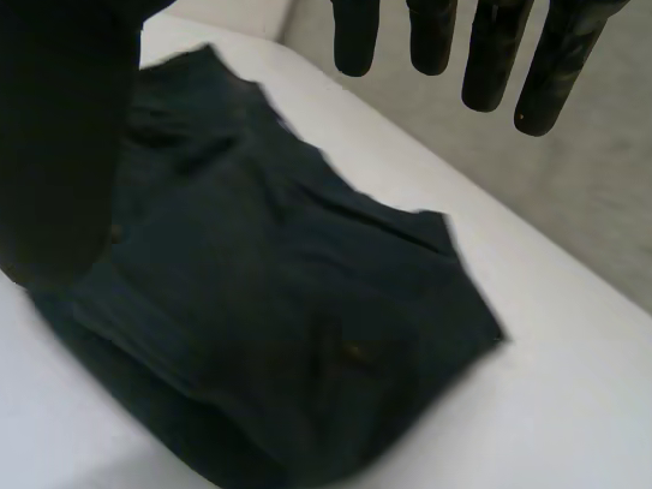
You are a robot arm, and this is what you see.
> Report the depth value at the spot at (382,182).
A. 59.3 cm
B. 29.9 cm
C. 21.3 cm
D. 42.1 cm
A
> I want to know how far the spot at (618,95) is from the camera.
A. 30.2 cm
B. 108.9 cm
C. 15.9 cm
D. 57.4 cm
D
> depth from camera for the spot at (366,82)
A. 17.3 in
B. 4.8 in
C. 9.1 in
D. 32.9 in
D
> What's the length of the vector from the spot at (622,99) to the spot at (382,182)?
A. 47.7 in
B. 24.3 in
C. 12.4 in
C
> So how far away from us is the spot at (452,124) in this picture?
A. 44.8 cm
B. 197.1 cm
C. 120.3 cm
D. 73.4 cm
D
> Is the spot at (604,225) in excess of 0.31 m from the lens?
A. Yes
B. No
A
